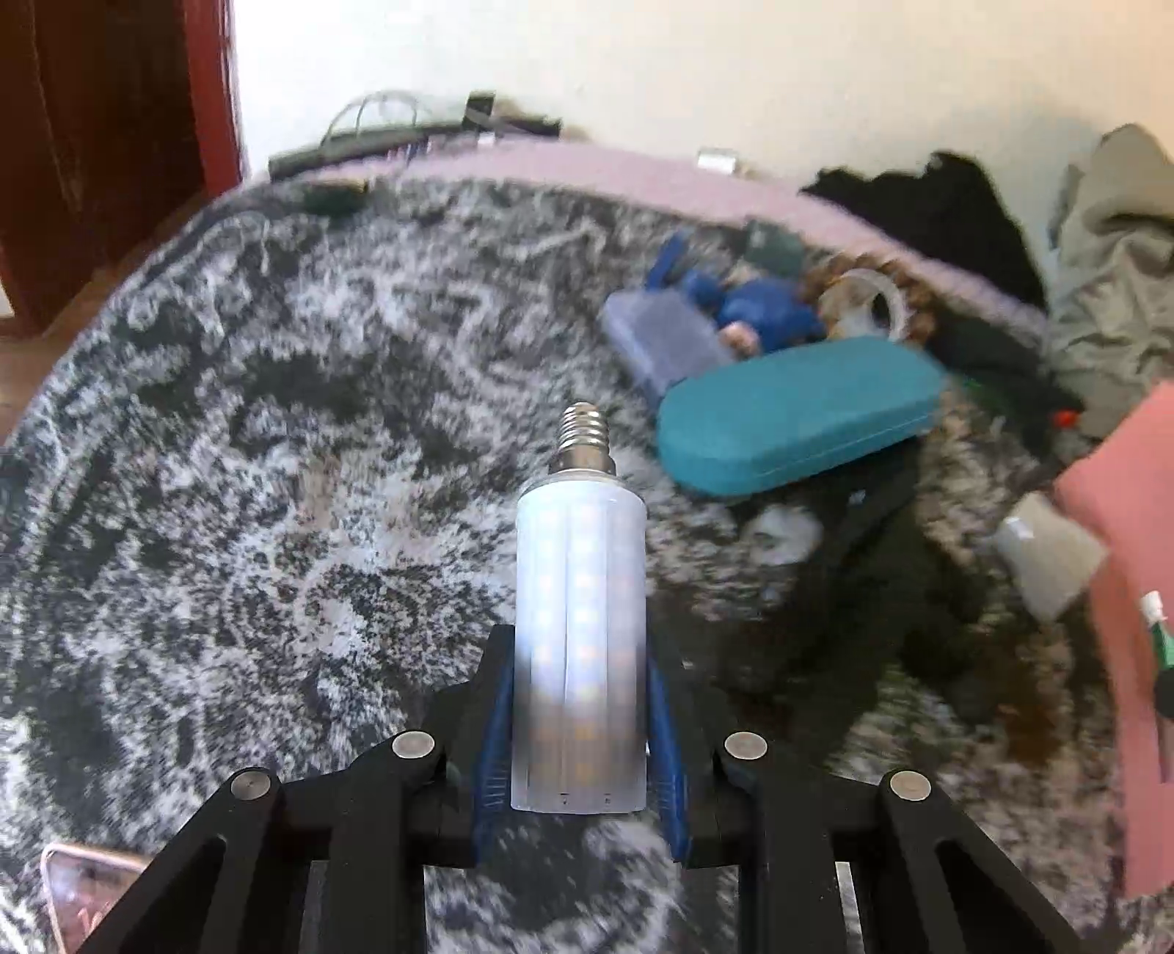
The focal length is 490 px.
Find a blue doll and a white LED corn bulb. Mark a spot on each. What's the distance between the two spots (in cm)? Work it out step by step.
Blue doll: at (756, 309), depth ≈ 24.1 cm
White LED corn bulb: at (581, 623), depth ≈ 10.1 cm
Difference in the image plane ≈ 15.8 cm
Depth difference = 24.1 - 10.1 = 14.0 cm
Straight-line distance = √(difference in the image plane² + depth difference²) = √(15.8² + 14.0²) = 21.1 cm
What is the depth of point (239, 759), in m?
0.130
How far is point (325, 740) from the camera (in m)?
0.146
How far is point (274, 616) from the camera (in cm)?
16.9
